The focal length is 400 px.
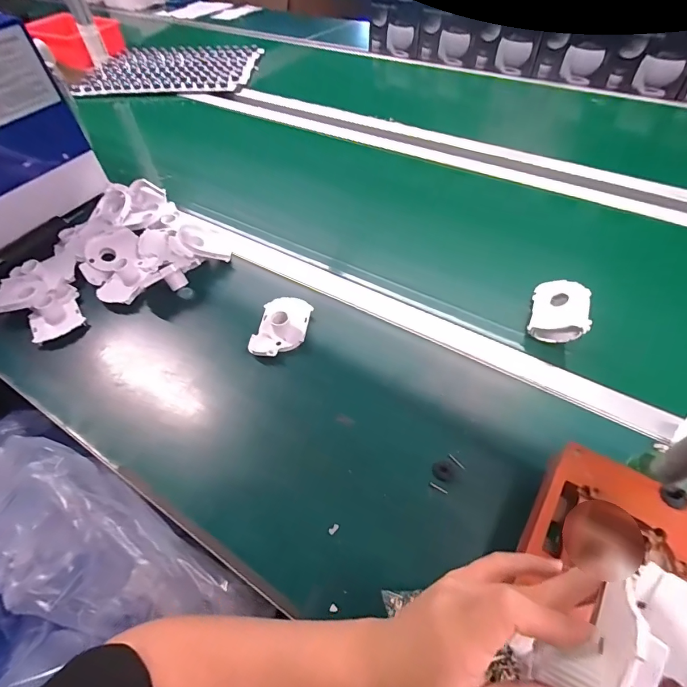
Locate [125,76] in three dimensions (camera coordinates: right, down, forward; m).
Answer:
(-0.596, -0.727, 1.090)

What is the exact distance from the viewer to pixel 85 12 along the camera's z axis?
3.416 ft

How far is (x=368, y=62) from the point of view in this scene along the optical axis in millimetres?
1152

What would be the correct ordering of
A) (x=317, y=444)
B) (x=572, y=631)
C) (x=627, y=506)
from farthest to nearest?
(x=317, y=444) > (x=627, y=506) > (x=572, y=631)

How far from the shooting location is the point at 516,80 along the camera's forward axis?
1.068 metres

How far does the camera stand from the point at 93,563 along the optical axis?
436 millimetres

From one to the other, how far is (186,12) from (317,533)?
1.890 meters

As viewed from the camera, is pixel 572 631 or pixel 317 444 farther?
pixel 317 444

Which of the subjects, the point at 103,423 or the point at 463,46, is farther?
the point at 463,46

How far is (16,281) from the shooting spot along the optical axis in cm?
59.7

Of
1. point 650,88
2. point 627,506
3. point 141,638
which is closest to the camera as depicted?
point 141,638

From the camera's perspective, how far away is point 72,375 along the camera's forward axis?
54.3cm

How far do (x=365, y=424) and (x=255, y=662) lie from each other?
0.806ft

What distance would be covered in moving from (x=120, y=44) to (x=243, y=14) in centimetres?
52.0

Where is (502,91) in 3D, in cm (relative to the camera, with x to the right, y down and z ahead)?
(43.8, -69.5, 109.9)

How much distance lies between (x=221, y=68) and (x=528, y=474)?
1246 mm

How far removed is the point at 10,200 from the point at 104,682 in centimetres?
69.4

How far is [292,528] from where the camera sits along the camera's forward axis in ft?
1.342

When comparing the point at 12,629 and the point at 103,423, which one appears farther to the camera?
the point at 12,629

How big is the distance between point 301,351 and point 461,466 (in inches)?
9.62

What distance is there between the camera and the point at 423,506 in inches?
16.10

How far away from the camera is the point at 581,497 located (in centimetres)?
34.8

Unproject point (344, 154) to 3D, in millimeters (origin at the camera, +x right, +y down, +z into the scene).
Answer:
(4, -505, 1066)
